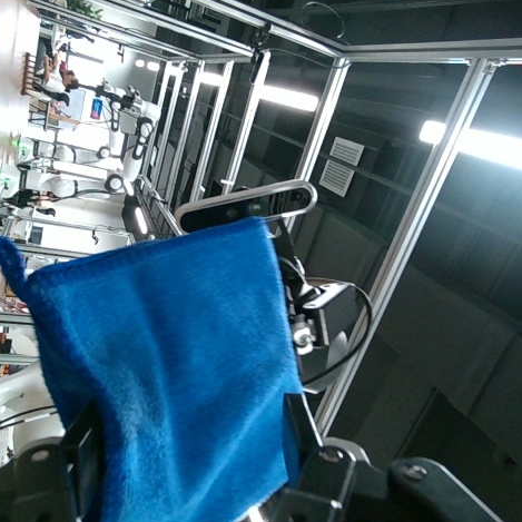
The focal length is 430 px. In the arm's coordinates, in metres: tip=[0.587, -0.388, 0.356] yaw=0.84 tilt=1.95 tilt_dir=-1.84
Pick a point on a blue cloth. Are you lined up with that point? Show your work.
Blue cloth: pixel (167, 331)
Going straight down, the gripper lands at: (198, 429)
Offset right in the picture: about 0.021 m (measured in the arm's xy plane; from this camera angle, the point appears left of the landing spot)
Offset up in the picture: about -0.032 m (measured in the arm's xy plane; from this camera angle, the point appears above the landing spot)
Picture right, in the arm's axes = (cos(yaw), sin(yaw)) = (cos(0.84), sin(0.84)) = (0.667, 0.745)
Picture up, in the arm's axes = (-sin(yaw), cos(yaw)) = (-0.745, 0.667)
Move = offset right * picture right + offset up * picture up = 0.021 * (0.667, 0.745) + (-0.032) * (-0.745, 0.667) = (0.038, -0.006) m
New position = tip + move = (0.587, -0.388) + (0.038, -0.006) = (0.625, -0.394) m
Length of the move = sqrt(0.038^2 + (-0.006)^2) = 0.038 m
Lined up (within 0.02 m)? 0.038 >= 0.02, so no
